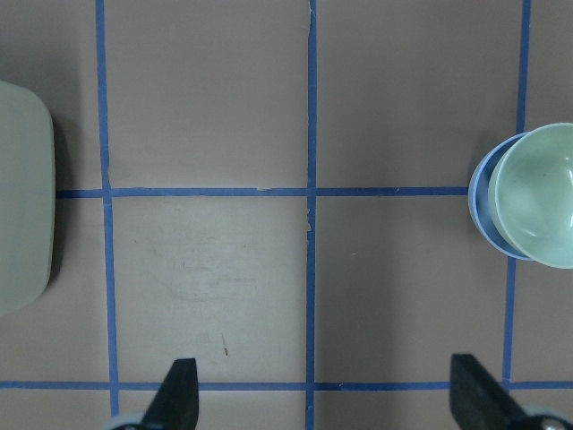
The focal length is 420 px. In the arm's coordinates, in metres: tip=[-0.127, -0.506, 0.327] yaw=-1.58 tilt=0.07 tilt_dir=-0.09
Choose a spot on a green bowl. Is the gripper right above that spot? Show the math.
Green bowl: pixel (530, 192)
Going straight down, the gripper lands at: (300, 251)
Gap right in the picture ≈ 0.265 m
Gap up in the picture ≈ 0.066 m
Picture right, in the arm's axes = (cos(yaw), sin(yaw)) = (cos(-1.58), sin(-1.58)) = (-0.009, -1.000)
Picture up, in the arm's axes = (-sin(yaw), cos(yaw)) = (1.000, -0.009)
Move = gap right × picture right + gap up × picture up = 0.265 × (-0.009, -1.000) + 0.066 × (1.000, -0.009) = (0.064, -0.266) m
Target = tip + move = (-0.127, -0.506) + (0.064, -0.266) = (-0.063, -0.772) m
Distance to move = √(0.064² + (-0.266)²) = 0.274 m
Lined up (within 0.02 m)? 0.274 ≥ 0.02, so no
